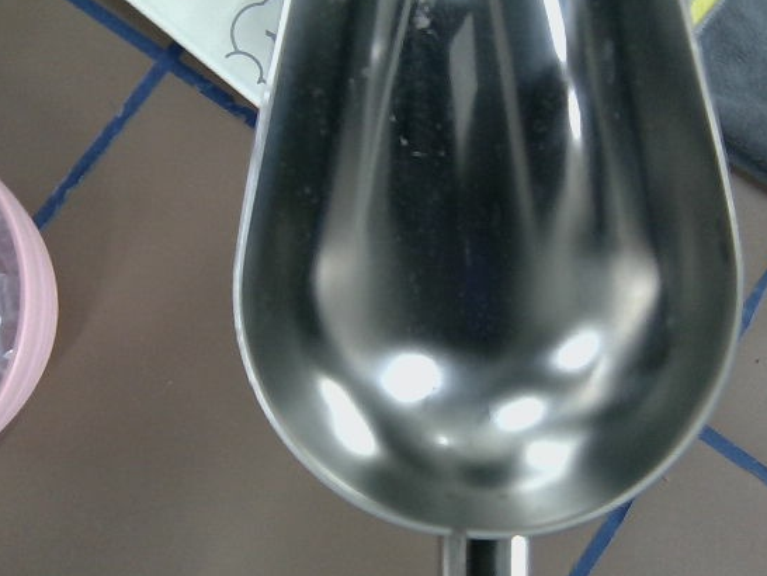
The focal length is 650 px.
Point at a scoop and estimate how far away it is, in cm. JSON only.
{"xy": [488, 264], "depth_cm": 15.5}
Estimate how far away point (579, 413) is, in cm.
15.0
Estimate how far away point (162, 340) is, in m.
0.397
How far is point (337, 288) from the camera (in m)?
0.152
